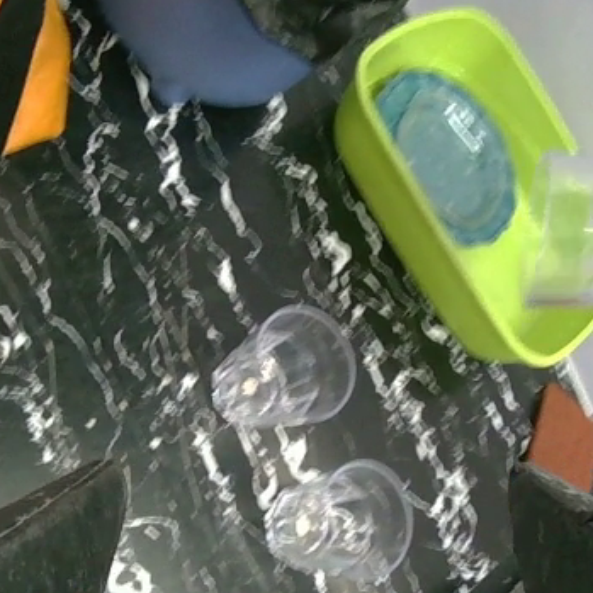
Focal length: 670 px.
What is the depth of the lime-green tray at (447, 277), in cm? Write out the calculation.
True size ≈ 35.7 cm
Opposite edges: (386, 35), (577, 344)
Size in pixels = √((577 - 386)² + (344 - 35)²) = 363 px
Depth = focal length × true size / size in pixels = 670 × 35.7 / 363 = 65.9 cm
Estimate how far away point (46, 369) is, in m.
0.459
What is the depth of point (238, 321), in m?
0.553
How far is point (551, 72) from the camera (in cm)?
76.0
